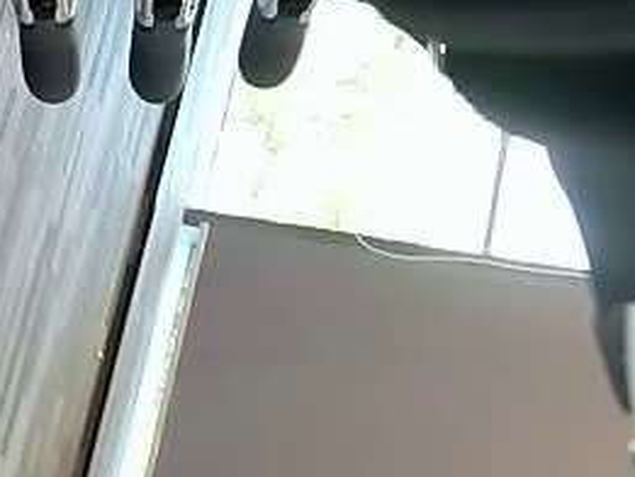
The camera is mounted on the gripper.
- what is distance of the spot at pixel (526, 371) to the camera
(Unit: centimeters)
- 165.6 centimeters.
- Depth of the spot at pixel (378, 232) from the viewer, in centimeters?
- 194.0 centimeters.
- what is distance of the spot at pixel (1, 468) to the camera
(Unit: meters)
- 1.323 meters.
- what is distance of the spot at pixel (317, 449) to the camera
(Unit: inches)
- 64.5 inches.
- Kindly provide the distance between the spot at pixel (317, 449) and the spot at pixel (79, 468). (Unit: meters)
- 0.539 meters.
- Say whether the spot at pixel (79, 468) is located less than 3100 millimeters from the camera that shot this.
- Yes.
